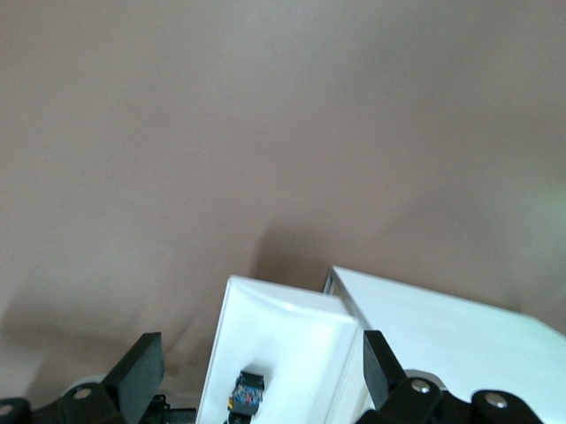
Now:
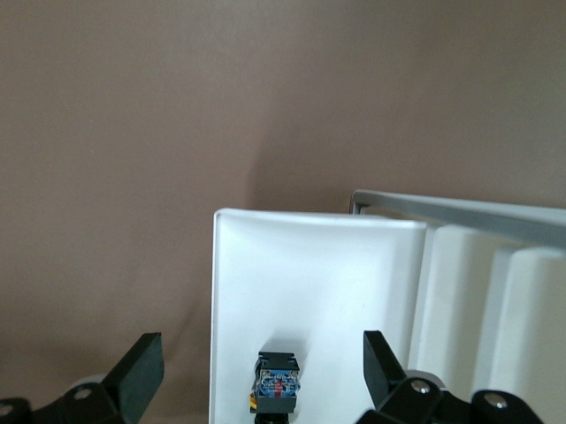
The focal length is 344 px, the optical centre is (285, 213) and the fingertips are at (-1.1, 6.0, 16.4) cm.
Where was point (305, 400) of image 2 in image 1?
[264, 409]
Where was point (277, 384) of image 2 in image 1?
[248, 396]
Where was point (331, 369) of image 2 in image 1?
[285, 392]
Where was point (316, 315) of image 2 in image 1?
[283, 355]
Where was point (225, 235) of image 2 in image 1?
[233, 293]
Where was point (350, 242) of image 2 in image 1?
[315, 313]
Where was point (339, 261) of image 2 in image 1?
[305, 323]
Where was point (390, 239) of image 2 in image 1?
[340, 321]
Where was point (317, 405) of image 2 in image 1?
[271, 413]
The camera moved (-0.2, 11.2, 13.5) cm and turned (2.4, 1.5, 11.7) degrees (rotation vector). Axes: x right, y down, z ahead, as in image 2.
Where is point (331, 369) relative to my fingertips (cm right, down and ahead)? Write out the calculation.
In image 1: (285, 392)
Lens distortion: small
Without the rotation = (285, 392) rotated by (-2.4, -1.5, -11.7) degrees = (315, 408)
Parallax in y = 408 − 369 = 39 px
Pixels from centre = 408 − 213 = 195 px
Depth = (focal length × move down − pixels from centre × move ahead) ÷ parallax = (344 × 11.2 − 195 × 13.5) ÷ 39 = (3852.8 − 2632.5) ÷ 39 = 1220.3 ÷ 39 = 31.3 cm
Right of the camera ≈ 4.2 cm
Down from the camera ≈ 14.4 cm
Offset = (right, down, depth) − fingertips = (4.2, 14.4, 31.3) − (-1.1, 6.0, 16.4) = (5.3, 8.4, 14.9) cm
Between the fingers? no
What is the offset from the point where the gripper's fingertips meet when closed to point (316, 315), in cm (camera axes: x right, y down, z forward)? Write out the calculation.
In image 1: (283, 355)
Lens distortion: small
Without the rotation = (283, 355) rotated by (-2.4, -1.5, -11.7) degrees = (305, 370)
Parallax in y = 370 − 315 = 55 px
Pixels from centre = 370 − 213 = 157 px
Depth = (focal length × move down − pixels from centre × move ahead) ÷ parallax = (344 × 11.2 − 157 × 13.5) ÷ 55 = (3852.8 − 2119.5) ÷ 55 = 1733.3 ÷ 55 = 31.5 cm
Right of the camera = (x − centre x) × depth ÷ focal length = (316 − 285) × 31.5 ÷ 344 = 2.8 cm
Down from the camera = (y − centre y) × depth ÷ focal length = (315 − 213) × 31.5 ÷ 344 = 9.3 cm
Offset = (right, down, depth) − fingertips = (2.8, 9.3, 31.5) − (-1.1, 6.0, 16.4) = (3.9, 3.3, 15.1) cm
Between the fingers? no
